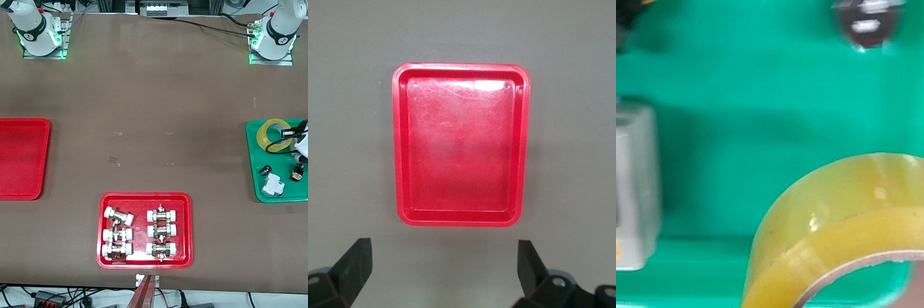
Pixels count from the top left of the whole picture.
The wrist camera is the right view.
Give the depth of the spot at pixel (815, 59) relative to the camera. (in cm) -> 25.9 centimetres
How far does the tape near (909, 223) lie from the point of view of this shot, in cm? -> 11.8 centimetres
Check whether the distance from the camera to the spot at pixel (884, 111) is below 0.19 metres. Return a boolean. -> False
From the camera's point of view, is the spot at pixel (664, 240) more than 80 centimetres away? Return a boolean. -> False
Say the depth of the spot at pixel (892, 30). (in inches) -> 8.2 inches
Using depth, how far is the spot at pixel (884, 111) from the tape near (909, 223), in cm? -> 16.3 centimetres
